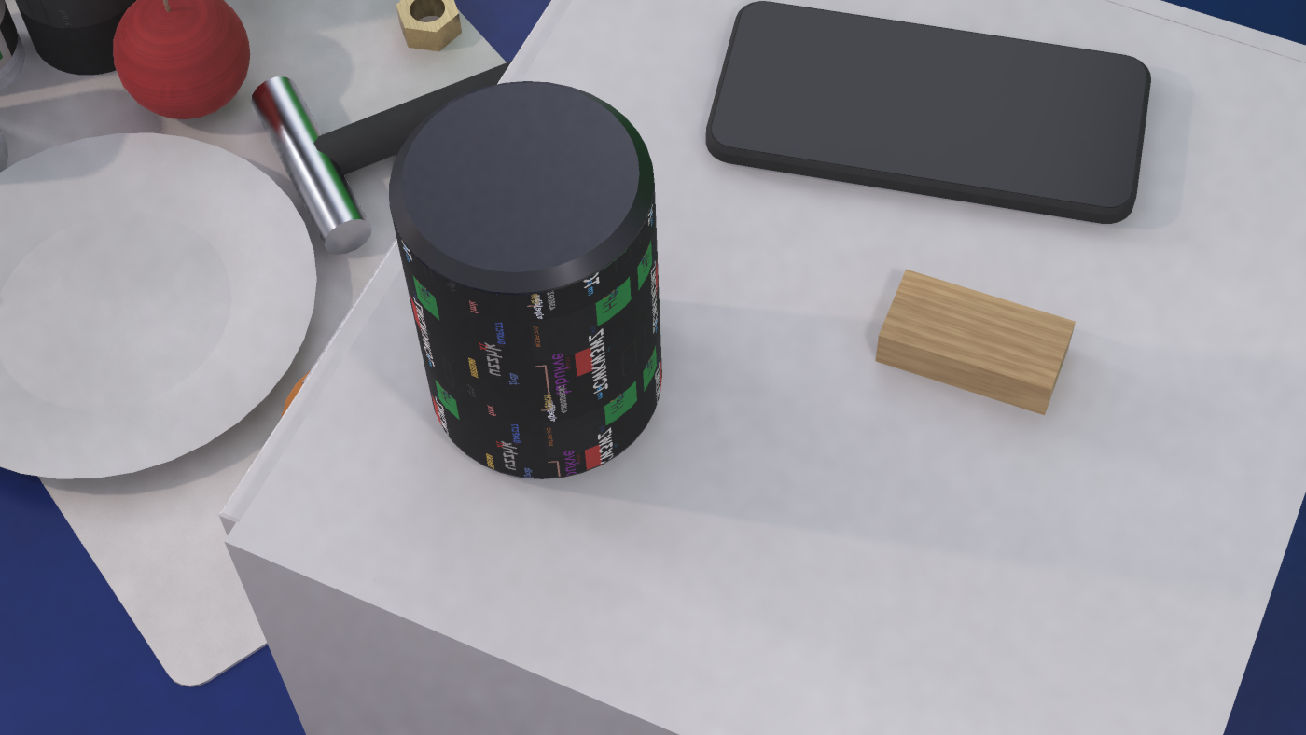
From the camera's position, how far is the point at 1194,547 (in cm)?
63.5

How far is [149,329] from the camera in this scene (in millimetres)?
1092

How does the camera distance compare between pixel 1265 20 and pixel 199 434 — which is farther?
pixel 1265 20

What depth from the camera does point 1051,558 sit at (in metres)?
0.634

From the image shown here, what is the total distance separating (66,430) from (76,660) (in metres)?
0.123

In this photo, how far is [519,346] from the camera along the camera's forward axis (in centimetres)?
58.5

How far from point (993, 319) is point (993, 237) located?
0.046 m

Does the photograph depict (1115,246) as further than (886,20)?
No

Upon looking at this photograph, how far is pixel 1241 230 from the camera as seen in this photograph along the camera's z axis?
69.8cm

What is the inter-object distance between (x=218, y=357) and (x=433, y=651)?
474 mm

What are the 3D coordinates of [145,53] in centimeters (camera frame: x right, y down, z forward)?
(-27.1, -16.8, 112.0)

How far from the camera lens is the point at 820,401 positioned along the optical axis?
2.185ft

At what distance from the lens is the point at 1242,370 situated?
668 mm

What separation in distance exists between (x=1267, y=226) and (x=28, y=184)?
2.292 feet

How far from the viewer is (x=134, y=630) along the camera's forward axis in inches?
39.61

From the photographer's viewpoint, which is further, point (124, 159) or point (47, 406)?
point (124, 159)

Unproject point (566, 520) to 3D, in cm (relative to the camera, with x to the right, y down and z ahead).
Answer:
(-2.7, 4.7, 64.5)
